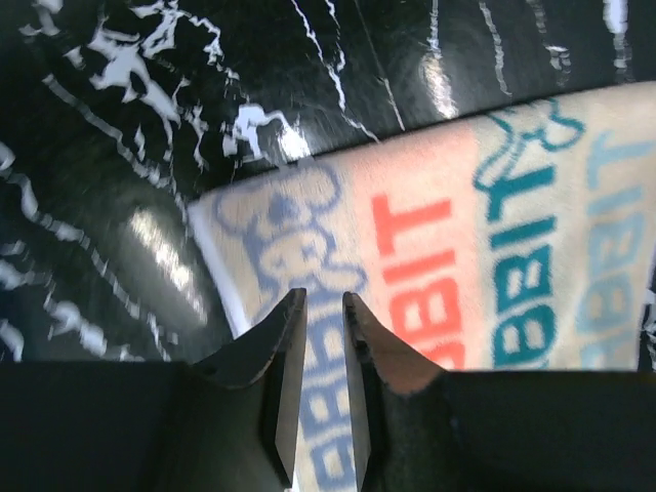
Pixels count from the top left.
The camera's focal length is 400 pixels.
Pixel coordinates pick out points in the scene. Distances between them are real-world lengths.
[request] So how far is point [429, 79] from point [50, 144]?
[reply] around 163 millimetres
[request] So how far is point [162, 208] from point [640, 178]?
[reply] around 251 millimetres
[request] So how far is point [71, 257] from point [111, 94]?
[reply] around 71 millimetres
